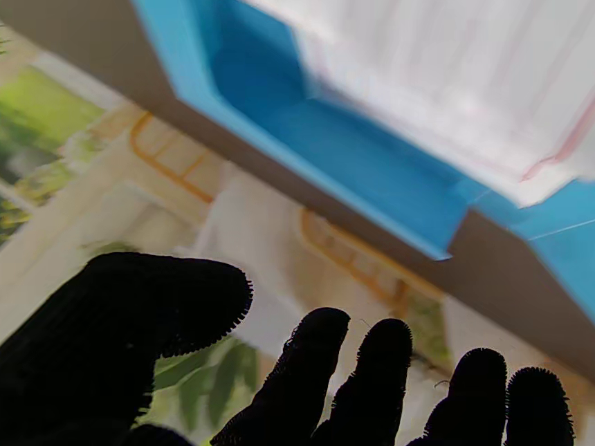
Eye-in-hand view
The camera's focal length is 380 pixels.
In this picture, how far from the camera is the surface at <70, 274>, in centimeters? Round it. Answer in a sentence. The range from the camera to the surface at <70, 274> is 49 centimeters.
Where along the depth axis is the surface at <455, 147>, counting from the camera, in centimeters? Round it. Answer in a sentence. In this image, the depth of the surface at <455, 147> is roughly 24 centimeters.
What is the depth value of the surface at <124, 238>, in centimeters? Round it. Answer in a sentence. Relative to the camera, the surface at <124, 238> sits at a depth of 52 centimeters.
